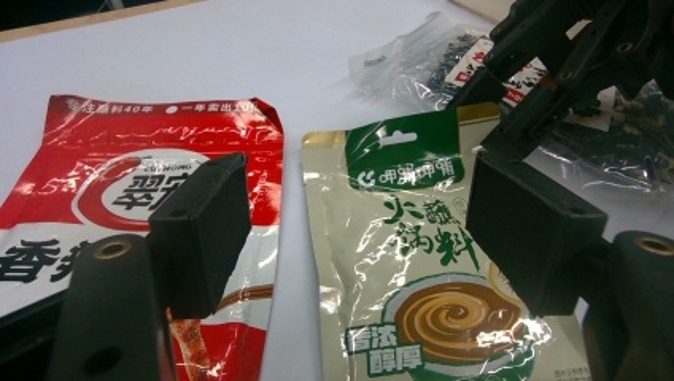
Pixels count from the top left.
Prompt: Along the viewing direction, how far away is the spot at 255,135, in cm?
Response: Around 23.4 cm

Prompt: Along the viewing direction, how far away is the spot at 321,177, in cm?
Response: Around 22.7 cm

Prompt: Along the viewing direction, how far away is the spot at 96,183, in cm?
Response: Around 20.7 cm

